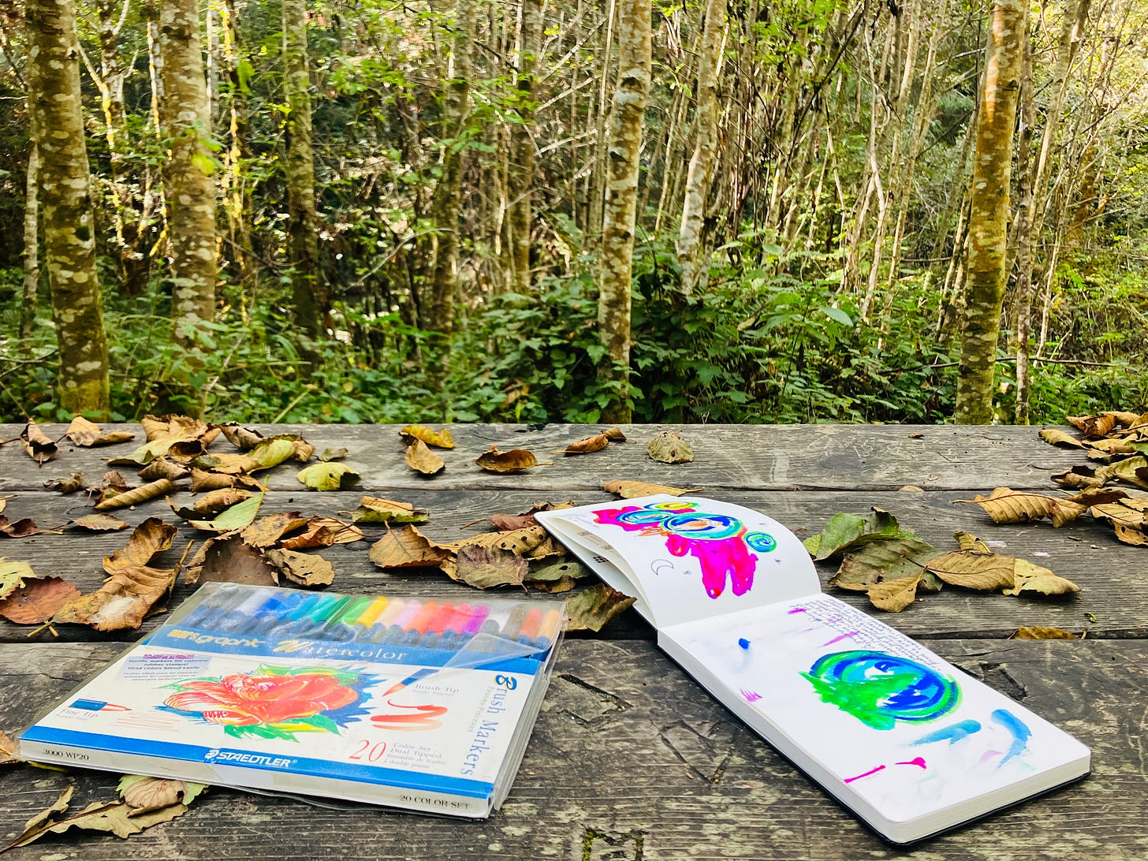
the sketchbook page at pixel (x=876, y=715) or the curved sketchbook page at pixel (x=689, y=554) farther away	The curved sketchbook page.
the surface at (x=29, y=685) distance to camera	490mm.
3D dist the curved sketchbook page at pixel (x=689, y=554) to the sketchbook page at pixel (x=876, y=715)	154mm.
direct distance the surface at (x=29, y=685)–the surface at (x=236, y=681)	106mm.
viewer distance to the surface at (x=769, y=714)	449mm.
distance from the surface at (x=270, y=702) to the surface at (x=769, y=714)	209mm.
